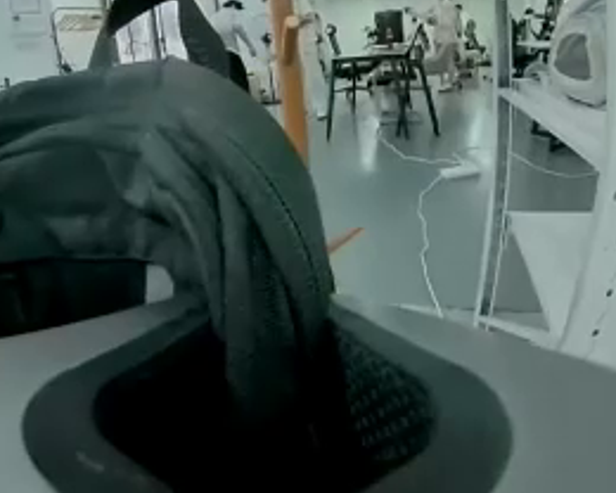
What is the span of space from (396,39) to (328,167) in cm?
212.1

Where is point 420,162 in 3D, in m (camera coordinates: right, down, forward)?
(0.797, -0.554, 2.439)

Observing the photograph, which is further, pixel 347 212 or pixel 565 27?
pixel 347 212

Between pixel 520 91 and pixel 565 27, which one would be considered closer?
pixel 565 27

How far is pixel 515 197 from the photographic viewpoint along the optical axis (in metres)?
1.83

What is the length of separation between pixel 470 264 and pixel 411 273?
0.803ft

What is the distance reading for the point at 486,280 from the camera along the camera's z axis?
3.434 ft

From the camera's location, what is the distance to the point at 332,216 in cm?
194.5

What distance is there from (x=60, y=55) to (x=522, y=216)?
3638mm

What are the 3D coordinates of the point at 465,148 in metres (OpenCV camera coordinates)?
(1.203, -0.678, 2.553)

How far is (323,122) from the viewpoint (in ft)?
12.32

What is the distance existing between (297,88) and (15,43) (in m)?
3.19

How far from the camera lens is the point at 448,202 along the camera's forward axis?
189.6 centimetres

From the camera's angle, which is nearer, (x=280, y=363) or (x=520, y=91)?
(x=280, y=363)

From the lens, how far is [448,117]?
3344 mm

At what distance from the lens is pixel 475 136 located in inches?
108.16

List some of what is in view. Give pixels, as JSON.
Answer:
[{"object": "bag", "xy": [181, 193]}]

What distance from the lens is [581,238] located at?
0.81 meters
